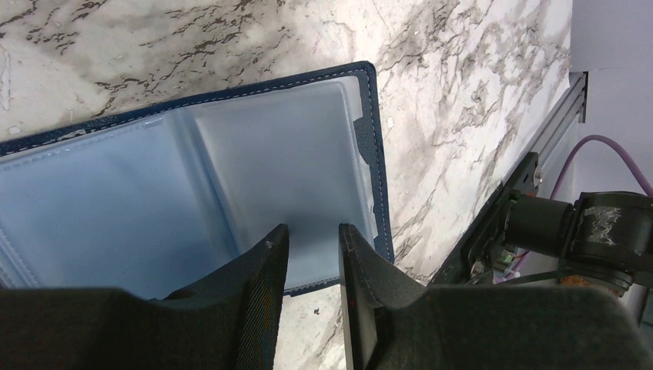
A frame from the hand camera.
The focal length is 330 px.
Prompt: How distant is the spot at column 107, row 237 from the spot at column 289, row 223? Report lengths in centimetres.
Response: approximately 7.0cm

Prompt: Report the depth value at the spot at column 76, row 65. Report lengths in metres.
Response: approximately 0.107m

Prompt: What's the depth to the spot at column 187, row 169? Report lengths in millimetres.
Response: approximately 128mm

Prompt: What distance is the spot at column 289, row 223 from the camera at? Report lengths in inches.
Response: approximately 6.0in

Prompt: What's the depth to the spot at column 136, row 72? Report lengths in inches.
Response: approximately 4.7in

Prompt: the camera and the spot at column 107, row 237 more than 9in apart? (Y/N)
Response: N

